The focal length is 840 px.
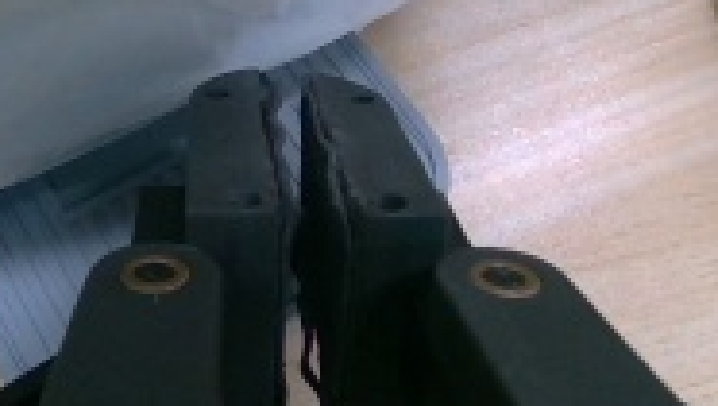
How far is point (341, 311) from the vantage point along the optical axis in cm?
7.8

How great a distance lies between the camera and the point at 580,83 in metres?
0.149

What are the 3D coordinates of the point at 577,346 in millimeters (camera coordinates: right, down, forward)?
(15, 10, 64)

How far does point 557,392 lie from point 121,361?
0.029 m

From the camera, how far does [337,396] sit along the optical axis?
82mm

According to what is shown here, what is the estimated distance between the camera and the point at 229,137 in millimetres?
85

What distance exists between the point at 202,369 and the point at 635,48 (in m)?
0.120

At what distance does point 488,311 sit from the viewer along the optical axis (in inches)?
2.63

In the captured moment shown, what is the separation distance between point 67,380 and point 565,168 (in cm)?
10.1

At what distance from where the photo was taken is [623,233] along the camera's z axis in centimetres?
13.5

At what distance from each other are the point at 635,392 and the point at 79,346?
37 mm

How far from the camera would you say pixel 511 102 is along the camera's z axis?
5.72 inches

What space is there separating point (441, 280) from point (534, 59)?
89 mm

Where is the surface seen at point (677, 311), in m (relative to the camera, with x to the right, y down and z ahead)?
(0.044, 0.015, 0.129)

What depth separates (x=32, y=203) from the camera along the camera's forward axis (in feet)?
0.337

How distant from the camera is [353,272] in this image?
75 mm

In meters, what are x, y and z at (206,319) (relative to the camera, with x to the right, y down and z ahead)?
(-0.011, 0.008, 0.062)
